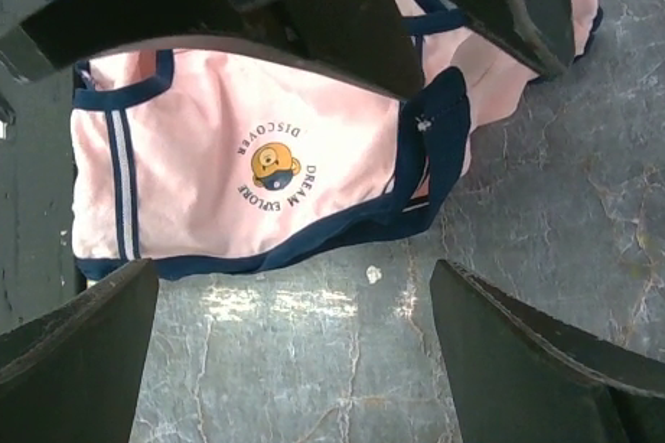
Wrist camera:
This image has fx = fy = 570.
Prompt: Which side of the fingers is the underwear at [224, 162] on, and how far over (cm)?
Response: Just about 3.1 centimetres left.

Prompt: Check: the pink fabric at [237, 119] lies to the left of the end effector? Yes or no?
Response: yes

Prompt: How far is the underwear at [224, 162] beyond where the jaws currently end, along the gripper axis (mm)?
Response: Approximately 96 millimetres.

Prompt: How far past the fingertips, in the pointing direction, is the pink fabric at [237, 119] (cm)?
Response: That'd be 11.7 centimetres.

